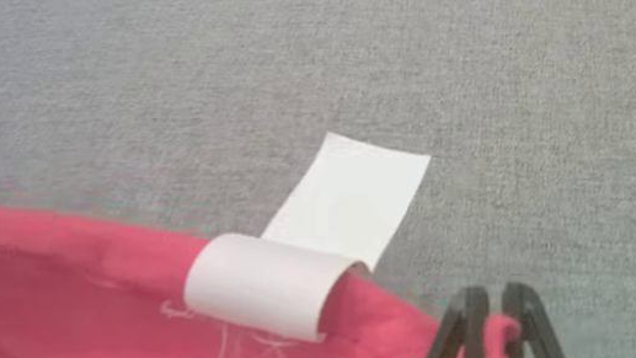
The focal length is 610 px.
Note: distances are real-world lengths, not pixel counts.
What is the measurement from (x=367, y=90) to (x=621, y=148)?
0.280 feet

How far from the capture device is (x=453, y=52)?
8.35 inches

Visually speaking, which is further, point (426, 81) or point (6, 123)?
point (6, 123)

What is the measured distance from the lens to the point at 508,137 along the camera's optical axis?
18.0 cm

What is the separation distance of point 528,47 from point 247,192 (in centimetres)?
10.5

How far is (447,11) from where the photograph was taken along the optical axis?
0.228 m

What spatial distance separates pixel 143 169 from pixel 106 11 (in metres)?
0.100

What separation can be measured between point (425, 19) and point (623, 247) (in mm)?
119

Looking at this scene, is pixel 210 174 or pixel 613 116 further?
pixel 210 174

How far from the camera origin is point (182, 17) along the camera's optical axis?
0.264 m

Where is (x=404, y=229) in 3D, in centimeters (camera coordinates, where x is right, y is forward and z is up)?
(2.3, 17.0, -1.4)

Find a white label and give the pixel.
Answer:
[314,238]

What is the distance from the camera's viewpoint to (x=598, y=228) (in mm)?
153

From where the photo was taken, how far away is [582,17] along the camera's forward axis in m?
0.209

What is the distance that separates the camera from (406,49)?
0.714ft

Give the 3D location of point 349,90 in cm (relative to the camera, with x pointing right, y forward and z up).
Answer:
(1.1, 21.1, 2.9)

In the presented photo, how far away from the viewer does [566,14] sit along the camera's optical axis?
8.36 inches

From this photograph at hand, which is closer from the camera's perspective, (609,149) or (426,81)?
(609,149)
